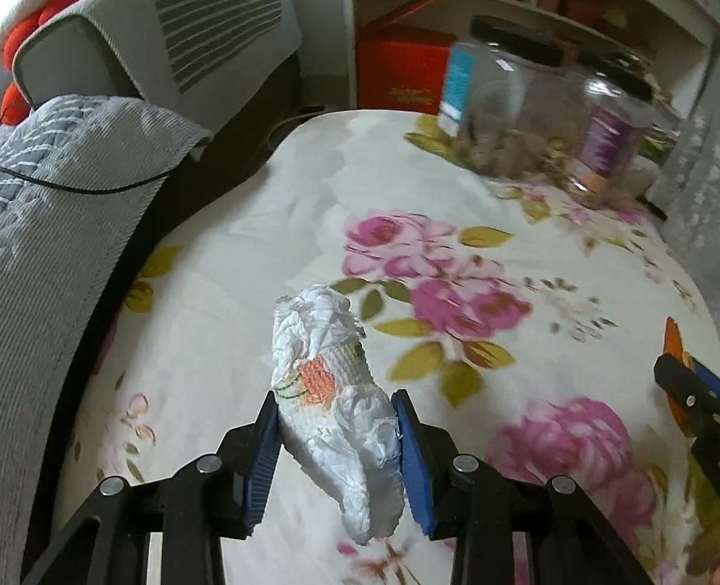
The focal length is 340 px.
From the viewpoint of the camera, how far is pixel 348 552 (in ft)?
0.449

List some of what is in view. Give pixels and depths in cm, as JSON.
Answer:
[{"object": "tablecloth", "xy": [247, 264], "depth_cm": 25.2}, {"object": "crumpled white tissue", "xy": [331, 389], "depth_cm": 9.8}]

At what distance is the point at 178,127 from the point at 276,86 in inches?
23.35

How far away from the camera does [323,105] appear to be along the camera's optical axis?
91.8 centimetres

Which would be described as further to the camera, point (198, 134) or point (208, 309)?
point (198, 134)

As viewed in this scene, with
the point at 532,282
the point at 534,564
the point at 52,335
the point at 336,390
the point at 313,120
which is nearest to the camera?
the point at 534,564

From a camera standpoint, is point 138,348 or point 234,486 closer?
point 234,486

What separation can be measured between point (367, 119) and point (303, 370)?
36.4 cm

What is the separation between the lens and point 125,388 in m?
0.187

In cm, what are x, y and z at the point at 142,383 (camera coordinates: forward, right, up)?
(19.0, -15.0, -6.1)

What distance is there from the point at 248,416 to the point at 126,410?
9.3 centimetres

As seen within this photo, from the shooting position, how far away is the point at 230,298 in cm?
23.2

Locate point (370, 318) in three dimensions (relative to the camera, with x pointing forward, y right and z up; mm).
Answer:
(221, 7, -17)

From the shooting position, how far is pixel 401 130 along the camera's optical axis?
1.164 ft

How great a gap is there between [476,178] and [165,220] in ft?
1.014

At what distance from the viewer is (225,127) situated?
524 millimetres

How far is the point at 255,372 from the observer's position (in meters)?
0.198

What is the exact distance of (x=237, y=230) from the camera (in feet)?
0.913
